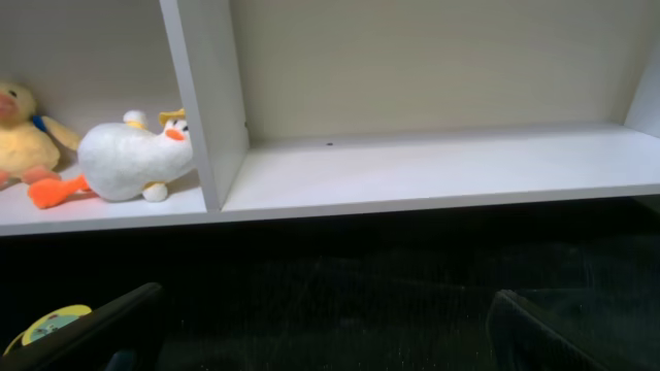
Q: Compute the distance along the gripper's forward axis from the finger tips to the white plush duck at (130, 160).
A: about 8.4 inches
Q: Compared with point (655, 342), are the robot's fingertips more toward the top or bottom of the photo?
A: top
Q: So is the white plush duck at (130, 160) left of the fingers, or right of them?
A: left
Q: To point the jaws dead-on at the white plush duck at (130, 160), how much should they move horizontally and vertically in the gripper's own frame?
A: left by 7.5 inches, then down by 2.0 inches
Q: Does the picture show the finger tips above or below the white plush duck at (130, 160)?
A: below
